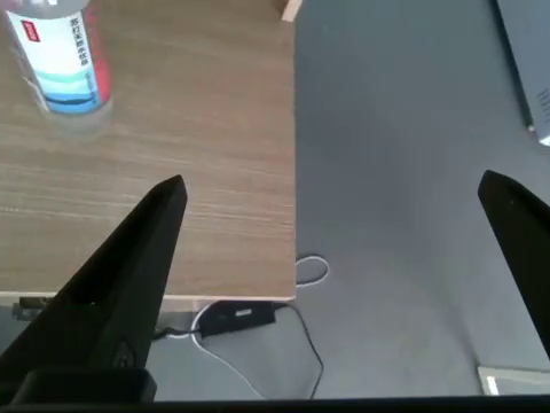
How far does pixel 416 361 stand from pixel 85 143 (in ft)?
4.147

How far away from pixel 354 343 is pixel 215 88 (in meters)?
1.023

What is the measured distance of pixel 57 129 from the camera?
0.350 meters

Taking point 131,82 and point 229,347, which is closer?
point 131,82

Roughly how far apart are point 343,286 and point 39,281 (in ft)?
3.412

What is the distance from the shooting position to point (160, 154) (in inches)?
14.63

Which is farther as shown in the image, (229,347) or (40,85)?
(229,347)

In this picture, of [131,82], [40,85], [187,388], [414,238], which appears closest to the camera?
[40,85]

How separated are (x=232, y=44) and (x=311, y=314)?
92.0 cm

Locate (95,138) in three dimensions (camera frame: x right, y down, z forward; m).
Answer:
(-0.165, -0.063, 0.356)

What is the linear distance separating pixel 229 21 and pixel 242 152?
0.168 m

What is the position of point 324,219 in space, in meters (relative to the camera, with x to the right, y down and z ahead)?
(0.174, 0.045, 1.282)

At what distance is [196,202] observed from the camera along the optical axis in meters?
0.368

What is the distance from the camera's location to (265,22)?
464 mm

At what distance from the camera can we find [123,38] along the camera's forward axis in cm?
38.9

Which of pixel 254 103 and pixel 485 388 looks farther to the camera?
pixel 485 388

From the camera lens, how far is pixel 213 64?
42.1cm

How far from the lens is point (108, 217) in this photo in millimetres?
335

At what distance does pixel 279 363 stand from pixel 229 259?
2.757 feet

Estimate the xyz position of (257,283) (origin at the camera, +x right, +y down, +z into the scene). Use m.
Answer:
(-0.016, 0.074, 0.362)

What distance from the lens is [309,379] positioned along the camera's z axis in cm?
110.9

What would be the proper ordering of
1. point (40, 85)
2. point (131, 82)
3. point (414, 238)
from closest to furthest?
point (40, 85)
point (131, 82)
point (414, 238)

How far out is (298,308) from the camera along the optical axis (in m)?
1.168
